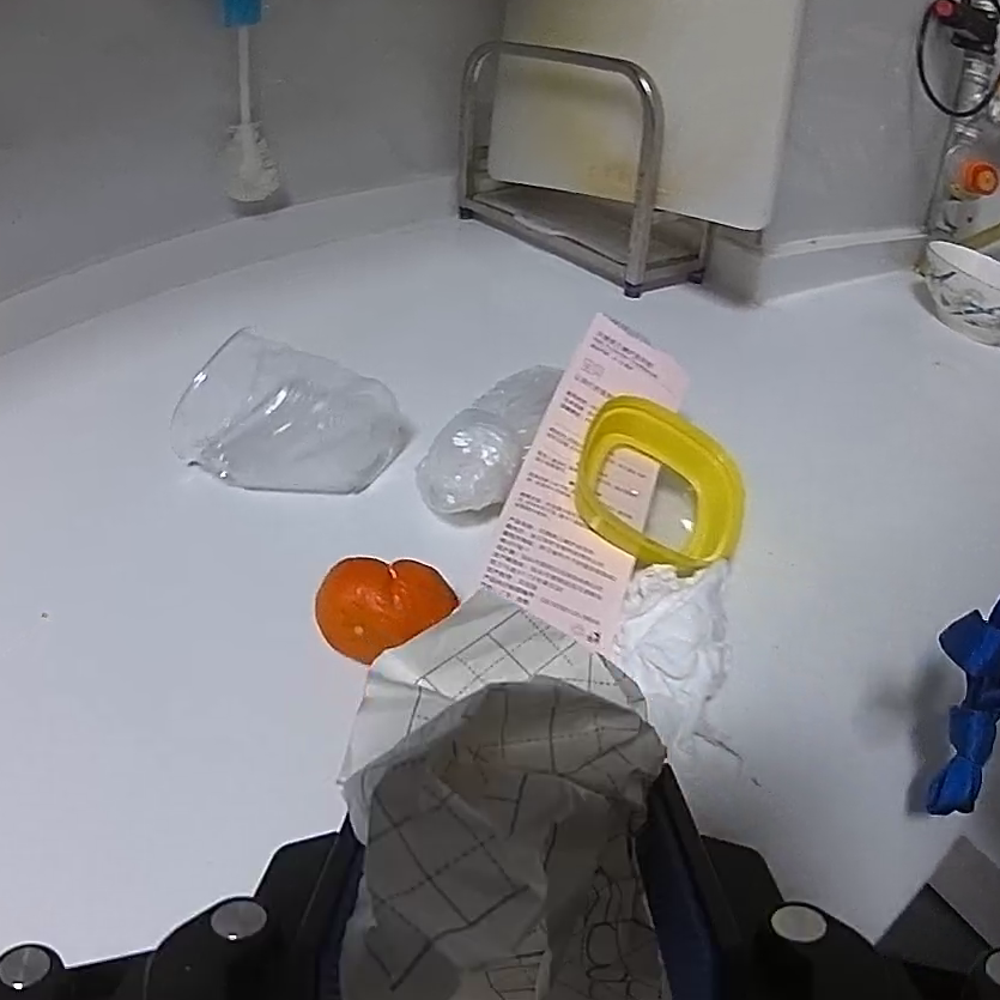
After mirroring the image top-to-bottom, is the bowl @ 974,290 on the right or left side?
right

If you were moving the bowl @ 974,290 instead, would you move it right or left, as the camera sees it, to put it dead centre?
left

